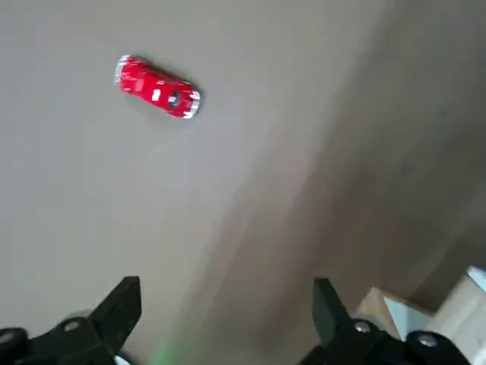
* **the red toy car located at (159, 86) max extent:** 129 millimeters.
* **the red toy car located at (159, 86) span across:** 48 millimeters.
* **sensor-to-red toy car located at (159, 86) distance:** 374 millimeters.
